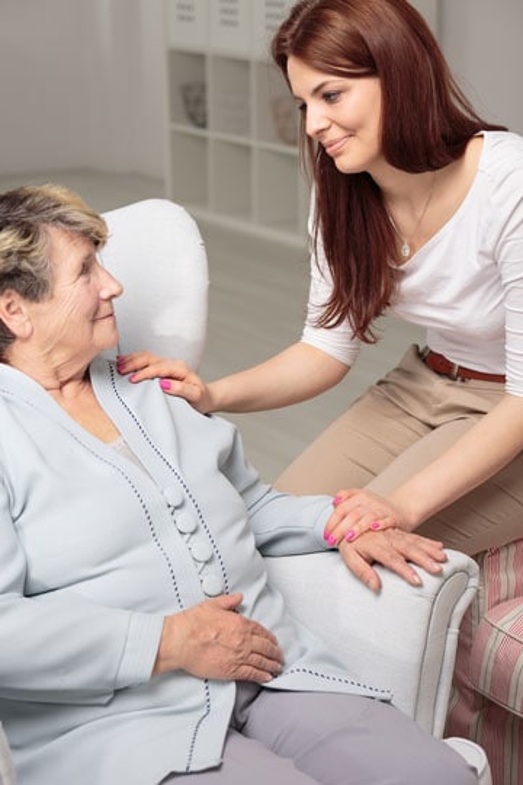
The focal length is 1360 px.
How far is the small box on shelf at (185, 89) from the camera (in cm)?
666.8
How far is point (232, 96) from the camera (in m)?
6.44
